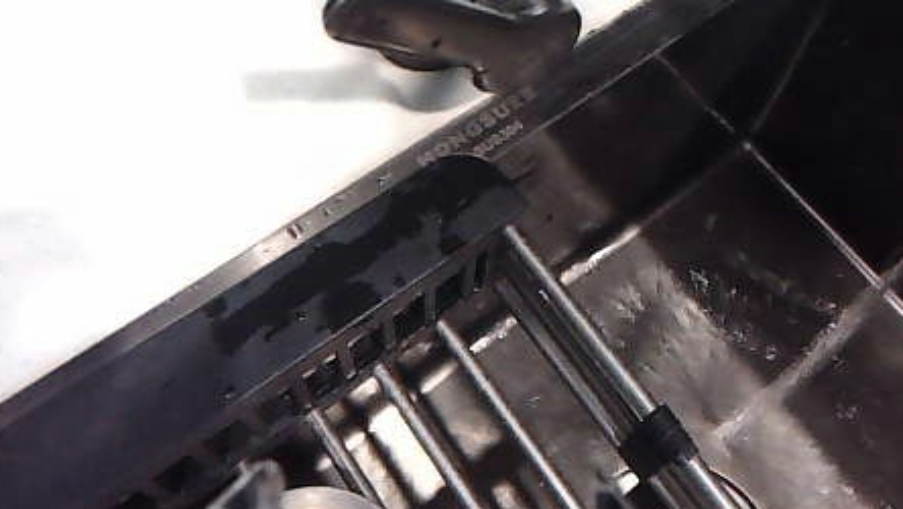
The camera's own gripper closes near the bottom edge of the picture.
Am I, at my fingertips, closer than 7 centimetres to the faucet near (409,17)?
No.
